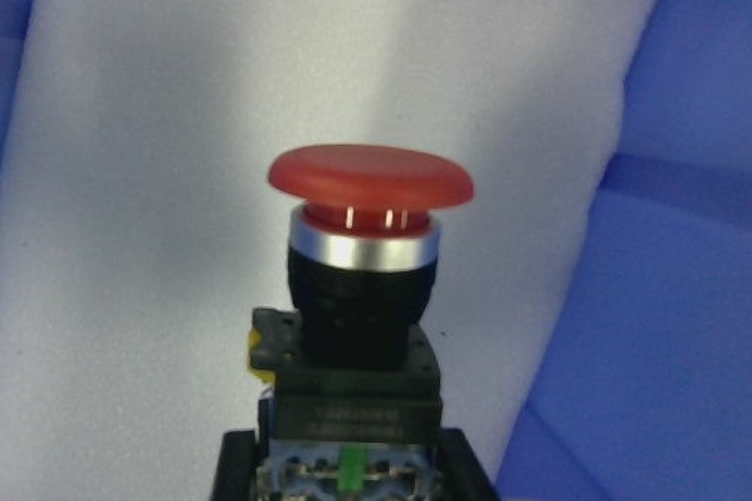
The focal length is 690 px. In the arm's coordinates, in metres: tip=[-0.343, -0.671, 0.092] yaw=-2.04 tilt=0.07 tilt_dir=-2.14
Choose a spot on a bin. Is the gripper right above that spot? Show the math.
Bin: pixel (640, 430)
Where the gripper would land: (342, 470)
Error right in the image ≈ 0.075 m
Error up in the image ≈ 0.003 m
Image right, in the arm's axes = (cos(yaw), sin(yaw)) = (cos(-2.04), sin(-2.04)) = (-0.452, -0.892)
Image up, in the arm's axes = (-sin(yaw), cos(yaw)) = (0.892, -0.452)
Move = error right × image right + error up × image up = 0.075 × (-0.452, -0.892) + 0.003 × (0.892, -0.452) = (-0.031, -0.068) m
Target = tip + move = (-0.343, -0.671) + (-0.031, -0.068) = (-0.374, -0.739) m
Length of the move = √((-0.031)² + (-0.068)²) = 0.075 m
Lined up (within 0.02 m)? 0.075 ≥ 0.02, so no
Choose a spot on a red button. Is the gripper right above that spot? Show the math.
Red button: pixel (358, 190)
Where the gripper would land: (342, 470)
Error right in the image ≈ 0.000 m
Error up in the image ≈ 0.067 m
Image right, in the arm's axes = (cos(yaw), sin(yaw)) = (cos(-2.04), sin(-2.04)) = (-0.452, -0.892)
Image up, in the arm's axes = (-sin(yaw), cos(yaw)) = (0.892, -0.452)
Move = error right × image right + error up × image up = 0.000 × (-0.452, -0.892) + 0.067 × (0.892, -0.452) = (0.060, -0.030) m
Target = tip + move = (-0.343, -0.671) + (0.060, -0.030) = (-0.283, -0.701) m
Length of the move = √(0.060² + (-0.030)²) = 0.067 m
Lined up (within 0.02 m)? 0.067 ≥ 0.02, so no
